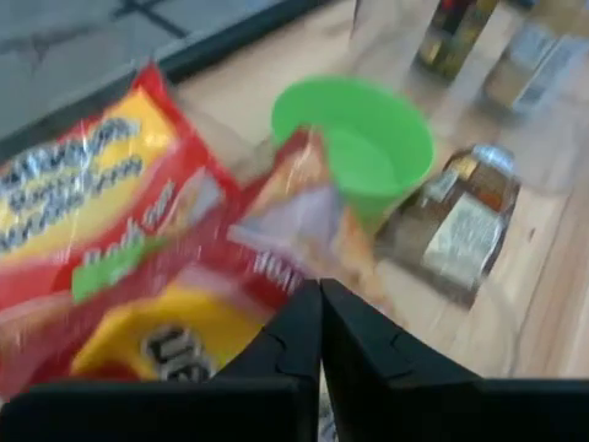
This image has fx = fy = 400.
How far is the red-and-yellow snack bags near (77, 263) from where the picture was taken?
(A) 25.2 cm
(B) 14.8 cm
(B) 14.8 cm
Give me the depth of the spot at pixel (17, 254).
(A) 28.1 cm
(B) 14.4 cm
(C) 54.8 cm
(B) 14.4 cm
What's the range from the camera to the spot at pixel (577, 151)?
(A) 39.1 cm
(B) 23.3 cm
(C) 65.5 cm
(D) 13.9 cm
(A) 39.1 cm
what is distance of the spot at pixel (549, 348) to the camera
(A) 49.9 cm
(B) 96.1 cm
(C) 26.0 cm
(C) 26.0 cm
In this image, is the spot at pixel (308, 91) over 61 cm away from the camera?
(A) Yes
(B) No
(B) No
